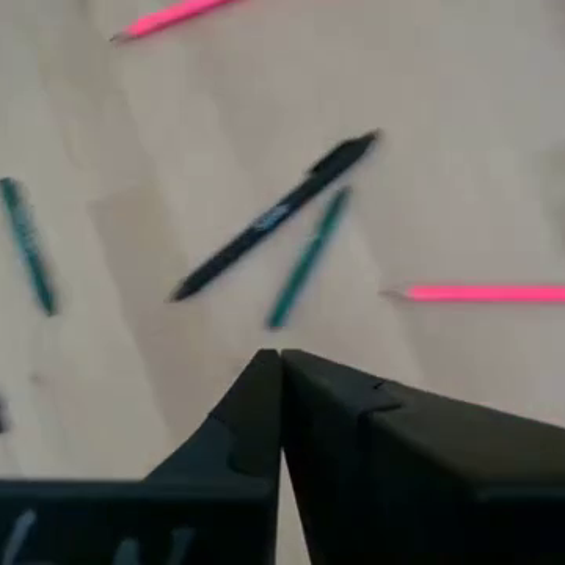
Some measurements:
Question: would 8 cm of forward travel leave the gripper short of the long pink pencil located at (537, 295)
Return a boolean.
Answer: True

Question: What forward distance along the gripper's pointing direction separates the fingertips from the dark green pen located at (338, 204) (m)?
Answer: 0.189 m forward.

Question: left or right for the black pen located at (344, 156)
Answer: The answer is right.

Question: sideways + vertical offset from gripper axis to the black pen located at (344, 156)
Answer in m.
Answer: To center the black pen located at (344, 156) on the tool axis, the gripper moves 0.050 m to the right and 0.022 m up.

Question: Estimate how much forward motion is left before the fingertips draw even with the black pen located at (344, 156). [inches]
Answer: Close to 7.8 in.

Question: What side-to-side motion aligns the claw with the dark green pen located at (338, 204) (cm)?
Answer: 4.7 cm to the right, roughly.

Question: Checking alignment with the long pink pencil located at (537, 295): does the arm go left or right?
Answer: Right!

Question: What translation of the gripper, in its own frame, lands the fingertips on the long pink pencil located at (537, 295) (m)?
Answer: Go 0.150 m to the right, 0.045 m down and 0.155 m forward.

